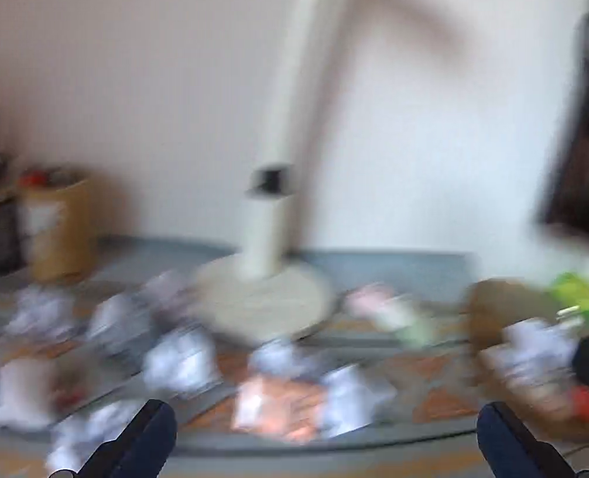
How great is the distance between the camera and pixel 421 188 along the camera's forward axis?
47.9cm

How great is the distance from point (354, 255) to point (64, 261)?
380mm

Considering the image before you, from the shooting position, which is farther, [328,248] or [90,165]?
[328,248]

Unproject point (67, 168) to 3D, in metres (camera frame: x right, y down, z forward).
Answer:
(-0.274, -0.096, 0.369)

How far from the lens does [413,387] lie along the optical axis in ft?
1.03

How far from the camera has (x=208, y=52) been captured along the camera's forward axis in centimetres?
37.2

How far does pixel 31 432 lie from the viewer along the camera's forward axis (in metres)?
0.19

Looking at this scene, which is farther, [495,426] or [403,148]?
[403,148]

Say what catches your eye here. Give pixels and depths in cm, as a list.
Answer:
- loose paper balls (182, 365): 24.8 cm

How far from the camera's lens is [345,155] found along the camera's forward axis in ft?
1.47

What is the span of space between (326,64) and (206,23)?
149mm

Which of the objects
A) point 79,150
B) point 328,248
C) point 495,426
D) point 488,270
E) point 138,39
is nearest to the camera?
point 495,426

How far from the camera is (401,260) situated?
51.3 centimetres

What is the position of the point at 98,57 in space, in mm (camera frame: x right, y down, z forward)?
(-238, -229, 350)

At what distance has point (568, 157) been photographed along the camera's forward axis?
37.6 centimetres

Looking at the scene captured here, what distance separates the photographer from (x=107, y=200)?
0.42 metres

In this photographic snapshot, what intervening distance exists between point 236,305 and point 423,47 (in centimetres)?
38.5

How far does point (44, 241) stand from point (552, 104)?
0.71 metres
